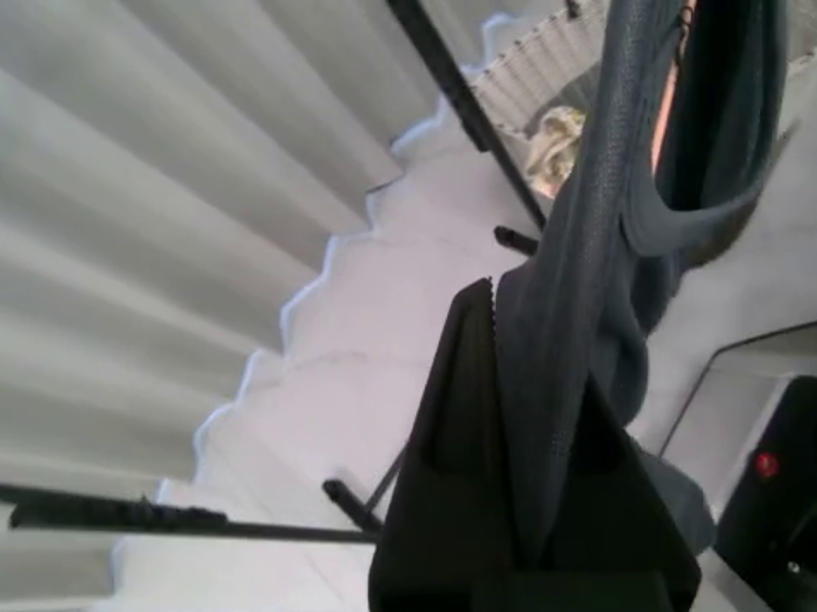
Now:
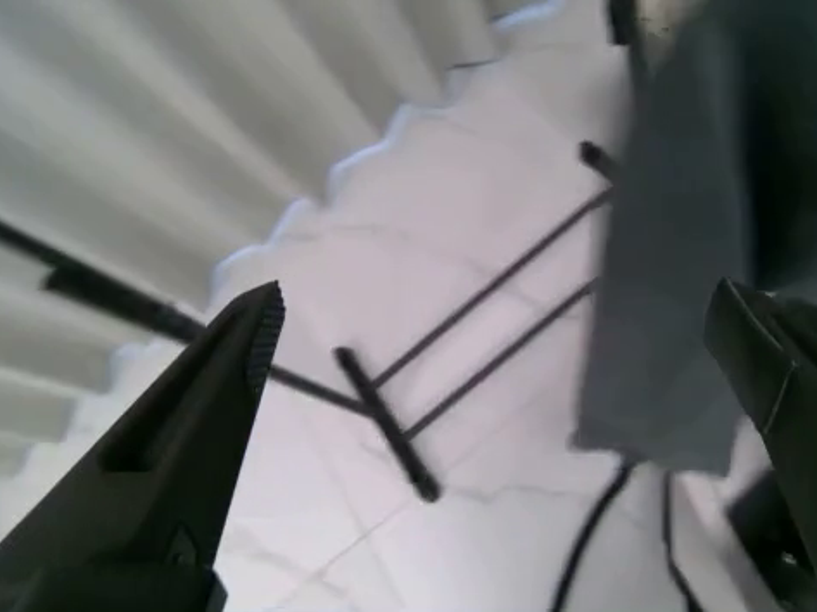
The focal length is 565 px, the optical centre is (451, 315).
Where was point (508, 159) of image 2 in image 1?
[436, 261]
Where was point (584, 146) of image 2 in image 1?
[499, 231]
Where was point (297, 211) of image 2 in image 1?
[257, 362]
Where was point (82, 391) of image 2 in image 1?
[88, 600]
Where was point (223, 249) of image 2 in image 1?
[199, 418]
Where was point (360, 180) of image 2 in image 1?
[309, 317]
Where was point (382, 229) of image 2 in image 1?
[340, 356]
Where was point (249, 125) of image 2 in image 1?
[191, 300]
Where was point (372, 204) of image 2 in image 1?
[325, 336]
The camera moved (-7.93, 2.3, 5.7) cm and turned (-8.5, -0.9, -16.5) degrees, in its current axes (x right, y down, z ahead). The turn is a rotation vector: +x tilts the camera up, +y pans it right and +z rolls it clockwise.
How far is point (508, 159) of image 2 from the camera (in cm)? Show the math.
In image 1: (436, 261)
Lens distortion: small
With the camera's turn undone = (436, 261) rotated by (8.5, 0.9, 16.5) degrees = (473, 175)
Parallax in x = 473 - 508 = -35 px
Pixels from centre = 473 - 451 = 22 px
Depth = (focal length * move right - pixels from centre * move ahead) / parallax = (565 * (-7.93) - 22 * 5.7) / (-35) = (-4480.45 - 125.4) / (-35) = -4605.85 / (-35) = 131.6 cm
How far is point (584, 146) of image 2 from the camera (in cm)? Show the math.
In image 1: (499, 231)
Lens distortion: small
With the camera's turn undone = (499, 231) rotated by (8.5, 0.9, 16.5) degrees = (544, 163)
Parallax in x = 544 - 584 = -40 px
Pixels from centre = 544 - 451 = 93 px
Depth = (focal length * move right - pixels from centre * move ahead) / parallax = (565 * (-7.93) - 93 * 5.7) / (-40) = (-4480.45 - 530.1) / (-40) = -5010.55 / (-40) = 125.3 cm
